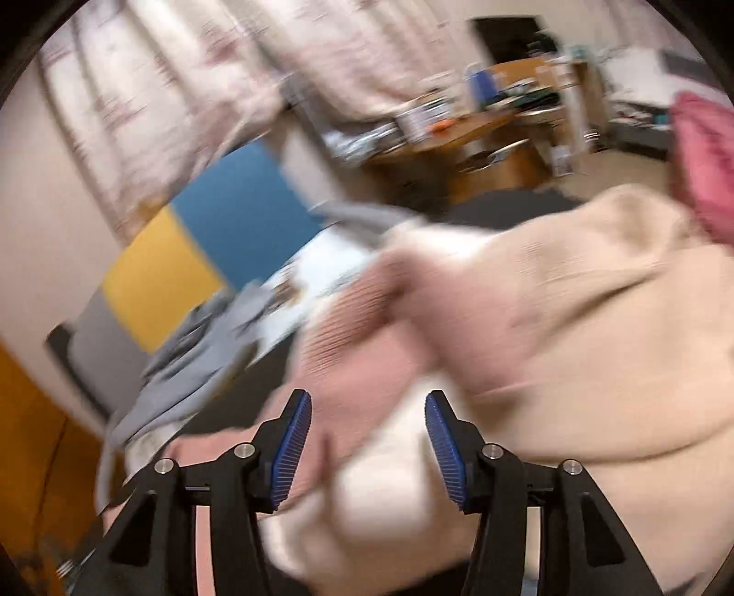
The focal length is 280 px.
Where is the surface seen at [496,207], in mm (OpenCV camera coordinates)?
(226, -197, 424)

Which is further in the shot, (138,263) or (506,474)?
(138,263)

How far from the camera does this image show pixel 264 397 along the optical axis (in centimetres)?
35.5

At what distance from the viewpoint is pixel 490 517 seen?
0.172ft

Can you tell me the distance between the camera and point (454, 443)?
3.41 inches

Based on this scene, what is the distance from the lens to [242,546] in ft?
0.141

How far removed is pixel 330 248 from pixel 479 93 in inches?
47.80

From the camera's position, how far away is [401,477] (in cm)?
15.4

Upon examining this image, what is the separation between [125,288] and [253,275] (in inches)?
19.16

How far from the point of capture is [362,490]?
159mm

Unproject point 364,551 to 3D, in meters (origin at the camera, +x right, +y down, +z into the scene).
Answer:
(-0.001, 0.146, 0.134)

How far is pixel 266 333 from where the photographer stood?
0.652m

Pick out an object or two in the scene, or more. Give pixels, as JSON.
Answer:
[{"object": "cream garment", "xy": [573, 330]}, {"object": "darker pink garment", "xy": [707, 160]}, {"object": "pink sweater", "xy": [362, 358]}]

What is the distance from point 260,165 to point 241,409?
0.793m

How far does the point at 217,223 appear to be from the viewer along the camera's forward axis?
77.2 cm

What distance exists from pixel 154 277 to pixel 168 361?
0.924ft

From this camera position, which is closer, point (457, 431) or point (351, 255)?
point (457, 431)

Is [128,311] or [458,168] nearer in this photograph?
[128,311]
